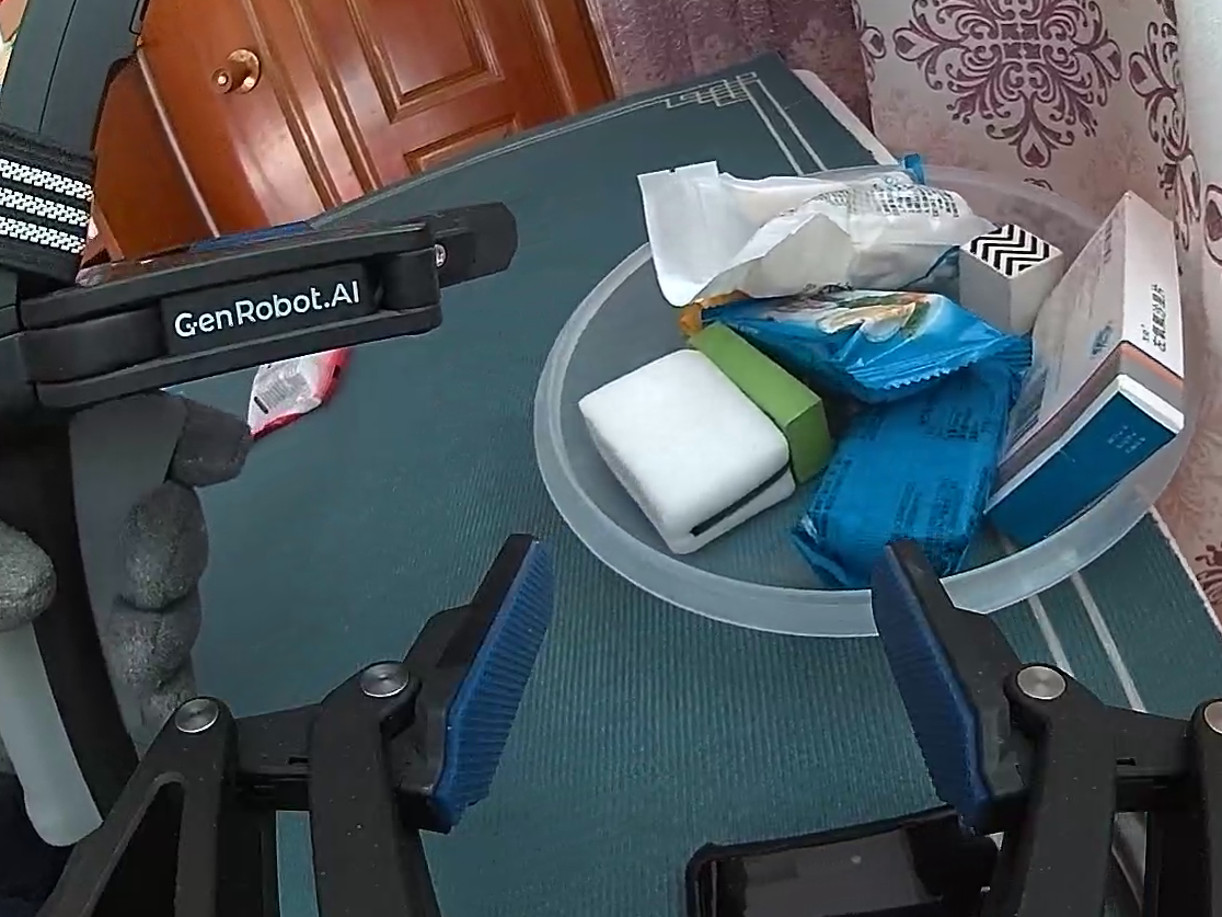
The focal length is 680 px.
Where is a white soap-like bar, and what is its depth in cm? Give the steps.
Location: (684, 442)
Edge pixels: (622, 483), (755, 406)
Size in pixels = √((755 − 622)² + (483 − 406)²) = 154 px
Real size ≈ 4.6 cm
Distance from the camera = focal length × real size ÷ size in pixels = 680 × 4.6 ÷ 154 = 20.3 cm
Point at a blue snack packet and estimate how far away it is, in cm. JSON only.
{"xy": [873, 347], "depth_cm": 18.6}
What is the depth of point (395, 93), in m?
0.878
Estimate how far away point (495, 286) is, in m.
0.376
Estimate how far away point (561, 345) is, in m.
0.250
